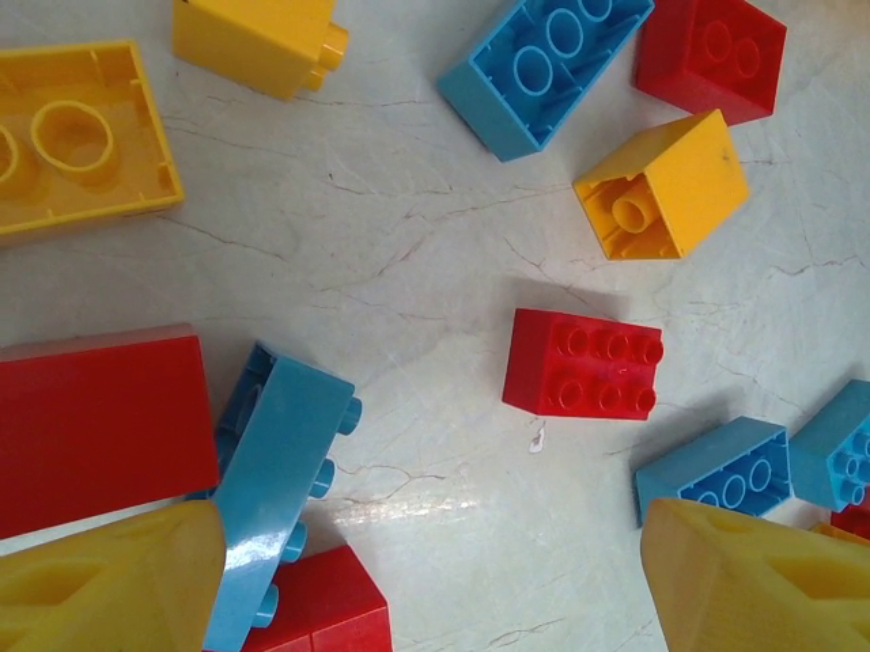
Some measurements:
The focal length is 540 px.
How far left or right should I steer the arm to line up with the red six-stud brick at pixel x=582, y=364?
4.8 cm to the right

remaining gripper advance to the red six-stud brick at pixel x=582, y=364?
7.6 cm

